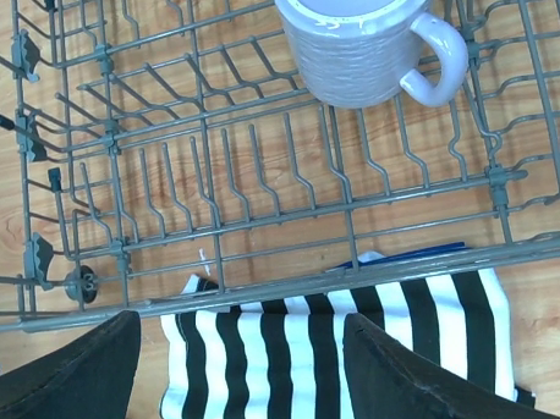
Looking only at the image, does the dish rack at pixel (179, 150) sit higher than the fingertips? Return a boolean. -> True.
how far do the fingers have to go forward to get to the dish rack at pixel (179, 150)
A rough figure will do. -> Estimated 29 centimetres.
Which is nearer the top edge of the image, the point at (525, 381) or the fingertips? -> The fingertips are closer to the top edge than the point at (525, 381).
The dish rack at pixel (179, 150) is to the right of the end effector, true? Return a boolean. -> false
